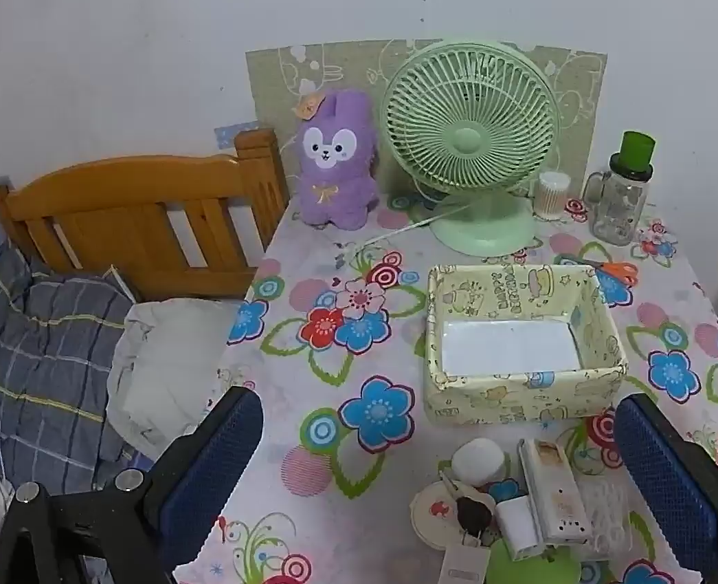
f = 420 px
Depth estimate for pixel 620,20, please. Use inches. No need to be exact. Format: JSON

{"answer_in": 18}

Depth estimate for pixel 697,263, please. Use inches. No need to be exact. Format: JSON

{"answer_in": 30}

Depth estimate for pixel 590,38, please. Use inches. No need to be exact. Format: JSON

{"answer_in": 20}

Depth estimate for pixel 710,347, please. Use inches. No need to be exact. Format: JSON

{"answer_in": 17}

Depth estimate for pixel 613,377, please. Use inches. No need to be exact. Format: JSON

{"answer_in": 14}

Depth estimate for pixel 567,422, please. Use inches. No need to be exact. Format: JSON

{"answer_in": 16}

